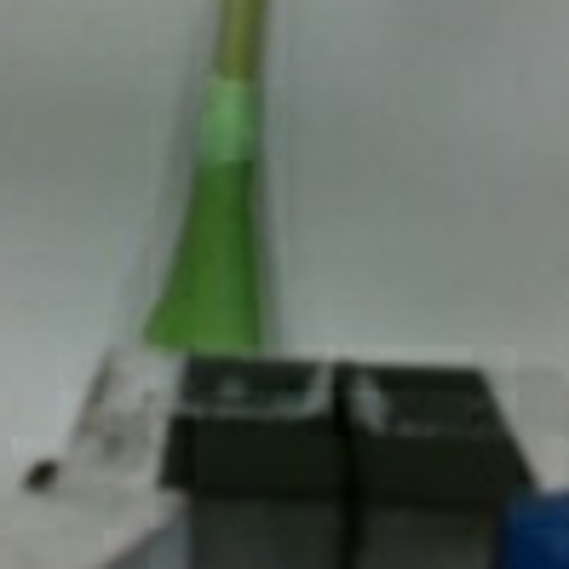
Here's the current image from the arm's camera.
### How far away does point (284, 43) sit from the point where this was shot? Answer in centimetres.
10.6 cm.

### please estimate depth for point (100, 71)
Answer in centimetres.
10.8 cm.

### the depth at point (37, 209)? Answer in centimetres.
11.8 cm.

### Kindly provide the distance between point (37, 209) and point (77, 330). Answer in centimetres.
1.9 cm.

